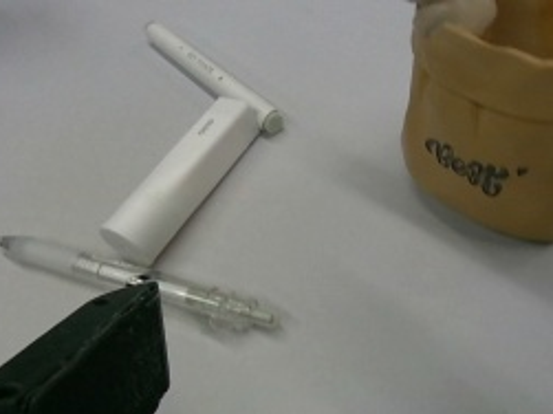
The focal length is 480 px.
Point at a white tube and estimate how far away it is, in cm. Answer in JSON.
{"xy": [142, 227], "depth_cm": 19.1}
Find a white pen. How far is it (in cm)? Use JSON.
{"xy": [234, 313], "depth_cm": 18.4}
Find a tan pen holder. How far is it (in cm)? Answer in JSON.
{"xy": [529, 97], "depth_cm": 13.2}
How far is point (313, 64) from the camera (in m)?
0.268
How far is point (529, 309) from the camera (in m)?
0.167
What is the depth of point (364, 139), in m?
0.227
